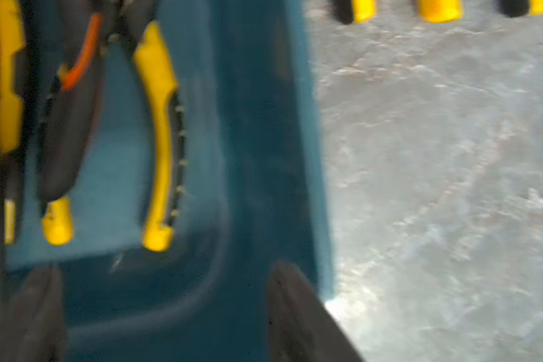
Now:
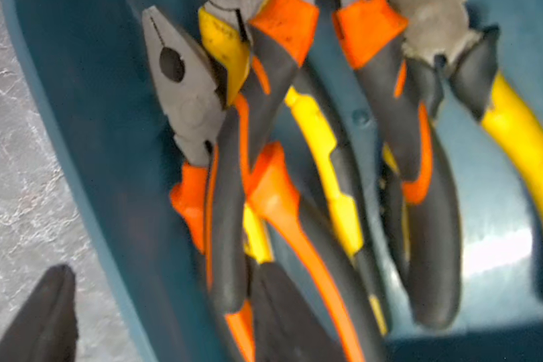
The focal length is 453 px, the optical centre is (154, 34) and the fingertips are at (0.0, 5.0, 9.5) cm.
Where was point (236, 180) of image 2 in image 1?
out of view
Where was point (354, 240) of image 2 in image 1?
[11, 140]
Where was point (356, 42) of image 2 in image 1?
out of view
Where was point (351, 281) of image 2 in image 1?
out of view
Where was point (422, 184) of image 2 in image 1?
[77, 70]
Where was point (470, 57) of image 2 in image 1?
[140, 2]
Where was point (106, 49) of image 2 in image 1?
out of view
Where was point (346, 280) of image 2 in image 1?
out of view
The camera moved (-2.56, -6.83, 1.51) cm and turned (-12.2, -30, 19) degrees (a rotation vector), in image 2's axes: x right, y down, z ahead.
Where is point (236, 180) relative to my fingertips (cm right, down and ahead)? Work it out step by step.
In image 1: out of view, so can't triangulate
Depth by eye ≈ 14.3 cm
Right of the camera ≈ 2.6 cm
Down from the camera ≈ 4.3 cm
Offset = (right, down, depth) - fingertips = (2.6, 4.3, 14.3) - (0.0, 5.0, 9.5) = (2.6, -0.7, 4.8) cm
Between the fingers? no
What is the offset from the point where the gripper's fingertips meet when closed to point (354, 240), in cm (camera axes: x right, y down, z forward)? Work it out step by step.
In image 1: (11, 140)
Lens distortion: small
Without the rotation = (11, 140) rotated by (12.2, 30, -19) degrees = (276, 41)
Parallax in y = 41 - 240 = -199 px
Pixels from centre = 41 - 34 = 7 px
Depth = (focal length × move down - pixels from centre × move ahead) / parallax = (453 × (-6.83) - 7 × 1.51) / (-199) = (-3093.99 - 10.57) / (-199) = -3104.56 / (-199) = 15.6 cm
Right of the camera ≈ 6.9 cm
Down from the camera ≈ 6.7 cm
Offset = (right, down, depth) - fingertips = (6.9, 6.7, 15.6) - (0.0, 5.0, 9.5) = (6.9, 1.7, 6.1) cm
Between the fingers? no
